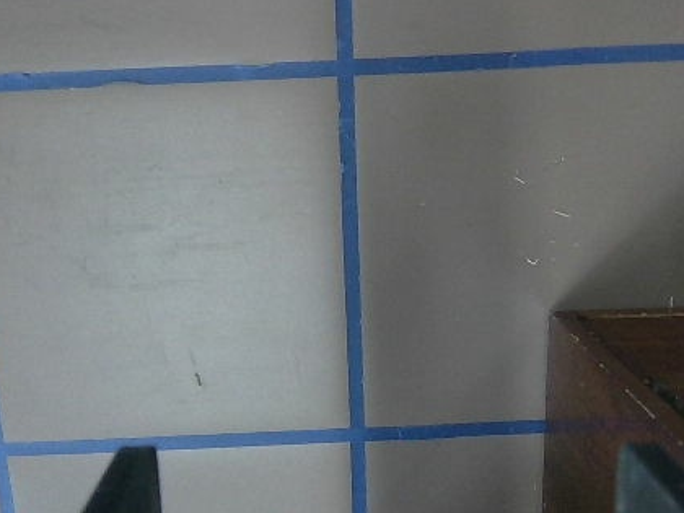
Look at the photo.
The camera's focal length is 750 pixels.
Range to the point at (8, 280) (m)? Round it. 0.47
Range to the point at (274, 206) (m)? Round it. 0.47
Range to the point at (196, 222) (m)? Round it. 0.47
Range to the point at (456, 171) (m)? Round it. 0.46
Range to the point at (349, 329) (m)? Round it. 0.48
